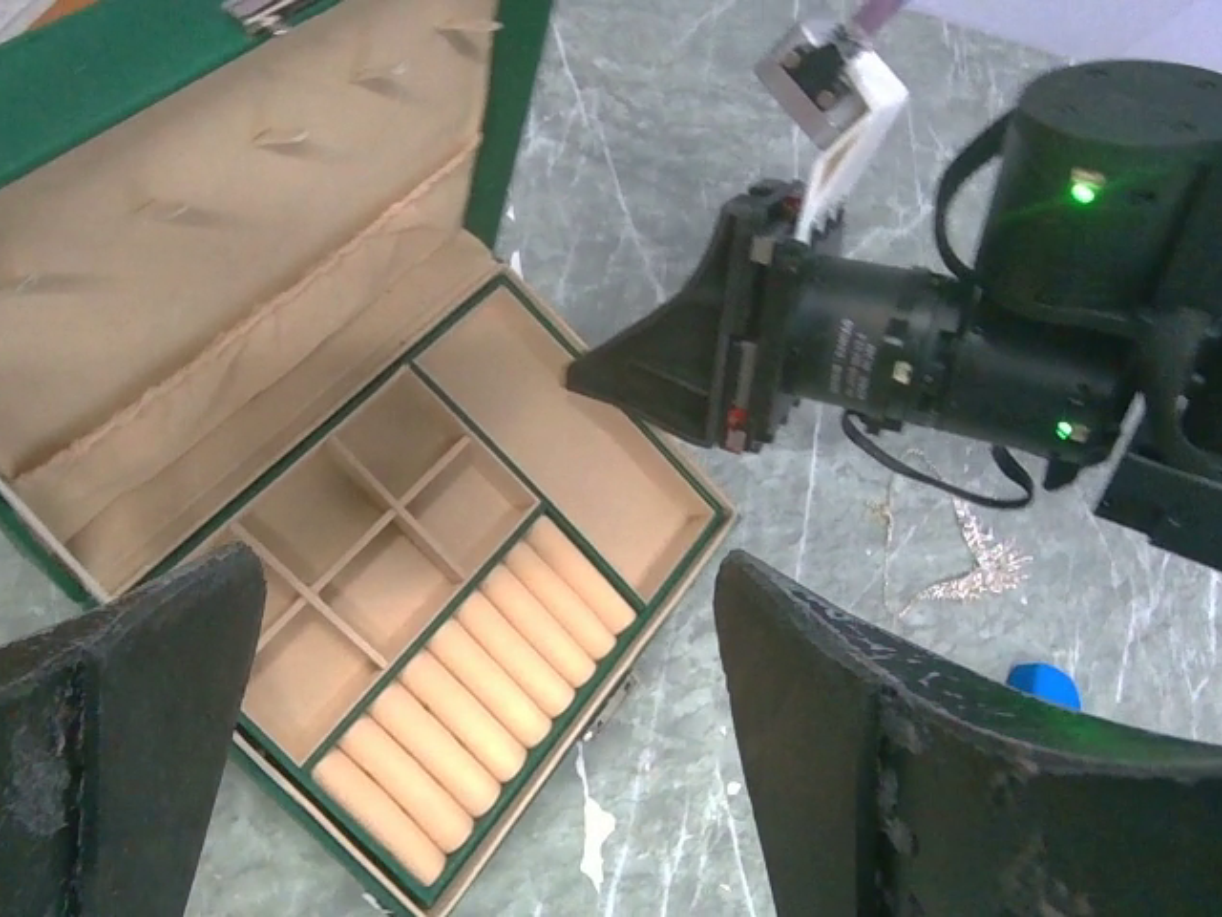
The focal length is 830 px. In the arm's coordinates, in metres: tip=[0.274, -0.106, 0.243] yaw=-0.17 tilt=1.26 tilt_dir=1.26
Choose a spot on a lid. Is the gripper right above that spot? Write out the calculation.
Lid: at (79, 237)
Where the gripper would land: (307, 661)
Error right in the picture: about -0.086 m
Error up in the picture: about 0.088 m
Picture right, in the arm's axes = (cos(yaw), sin(yaw)) = (cos(-0.17), sin(-0.17)) = (0.986, -0.169)
Picture up, in the arm's axes = (-sin(yaw), cos(yaw)) = (0.169, 0.986)
Move = error right * picture right + error up * picture up = -0.086 * (0.986, -0.169) + 0.088 * (0.169, 0.986) = (-0.070, 0.101) m
Target = tip + move = (0.274, -0.106) + (-0.070, 0.101) = (0.204, -0.005) m
Distance to move = sqrt((-0.070)^2 + 0.101^2) = 0.123 m
Lined up (within 0.02 m)? 0.123 >= 0.02, so no
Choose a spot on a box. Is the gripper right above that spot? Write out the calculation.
Box: at (130, 247)
Where the gripper would land: (307, 661)
Error right in the picture: about -0.075 m
Error up in the picture: about 0.095 m
Picture right, in the arm's axes = (cos(yaw), sin(yaw)) = (cos(-0.17), sin(-0.17)) = (0.986, -0.169)
Picture up, in the arm's axes = (-sin(yaw), cos(yaw)) = (0.169, 0.986)
Move = error right * picture right + error up * picture up = -0.075 * (0.986, -0.169) + 0.095 * (0.169, 0.986) = (-0.058, 0.106) m
Target = tip + move = (0.274, -0.106) + (-0.058, 0.106) = (0.216, 0.000) m
Distance to move = sqrt((-0.058)^2 + 0.106^2) = 0.121 m
Lined up (within 0.02 m)? 0.121 >= 0.02, so no
